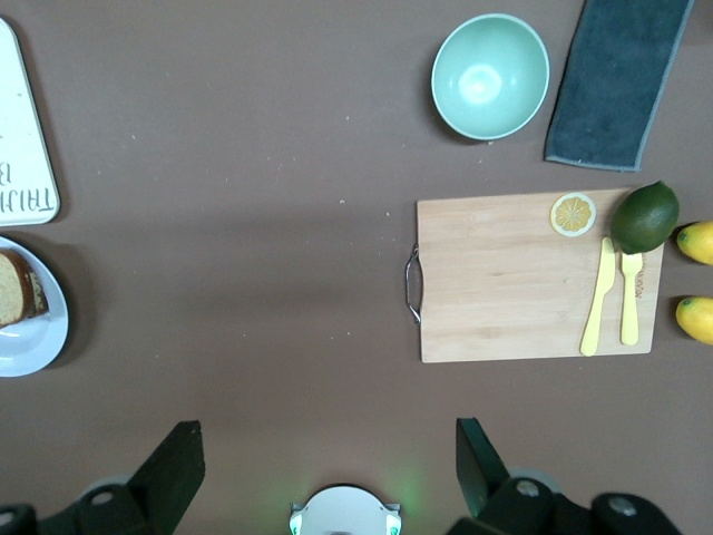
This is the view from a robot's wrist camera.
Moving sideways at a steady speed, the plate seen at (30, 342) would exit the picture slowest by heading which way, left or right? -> right
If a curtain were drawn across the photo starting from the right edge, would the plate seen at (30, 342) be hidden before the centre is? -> no
